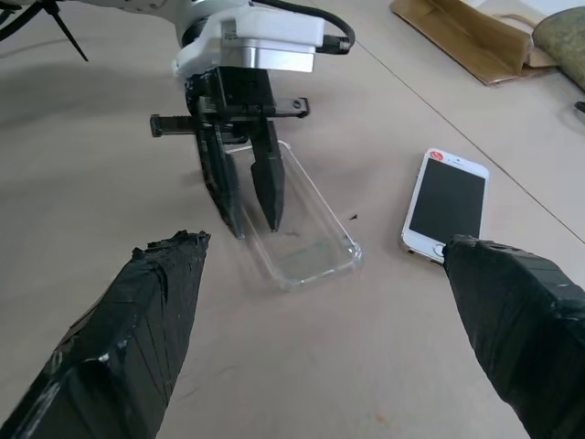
Relative to pixel (160, 315), how far back does pixel (452, 400) sit in millimetres? Approximately 117 millimeters.
Relative to pixel (277, 22), how far back does pixel (405, 387) sit in millimetres? Approximately 25 millimeters.
Relative to pixel (240, 34), how far back does pixel (394, 252) sit in millimetres? Approximately 85 millimeters.
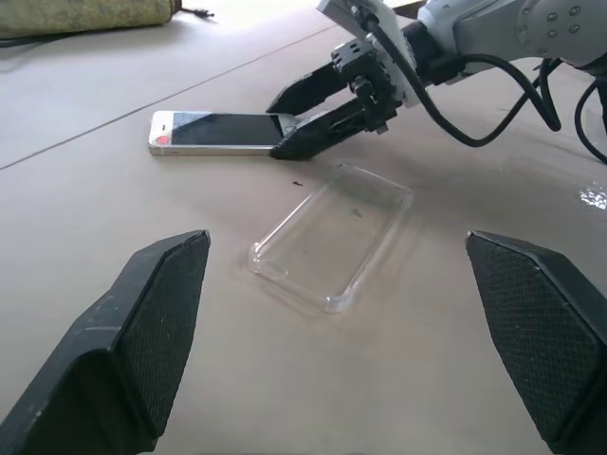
Relative to pixel (242, 430), how far back does pixel (443, 168) sit in millimetres? Approximately 163 millimeters.
Relative to pixel (388, 187), how far back does pixel (52, 88) sit in millimetres? Approximately 45 millimeters.
Relative to pixel (378, 82), how far back does pixel (259, 101) sit in millimetres? Approximately 87 millimeters.
